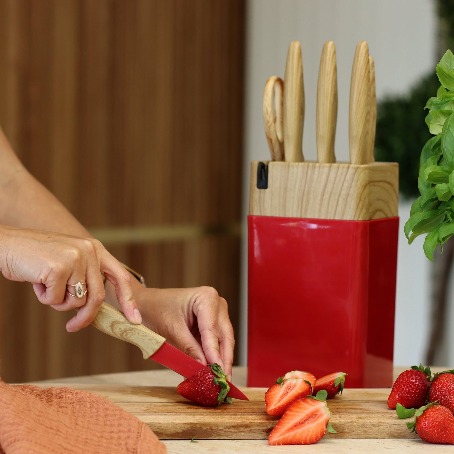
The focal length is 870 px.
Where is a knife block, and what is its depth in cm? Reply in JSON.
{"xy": [322, 270], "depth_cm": 79.6}
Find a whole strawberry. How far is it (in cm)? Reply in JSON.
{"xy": [206, 386], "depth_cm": 72.2}
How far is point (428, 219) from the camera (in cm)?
73.7
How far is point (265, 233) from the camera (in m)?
0.811
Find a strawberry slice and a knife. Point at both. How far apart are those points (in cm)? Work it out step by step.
Strawberry slice: pixel (303, 422), depth ≈ 67.9 cm
Knife: pixel (151, 344), depth ≈ 73.6 cm
Gap in the image plane ≈ 13.4 cm
Depth gap = 73.6 - 67.9 = 5.7 cm
Straight-line distance = √(gap in the image plane² + depth gap²) = √(13.4² + 5.7²) = 14.6 cm
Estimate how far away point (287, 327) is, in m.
0.812
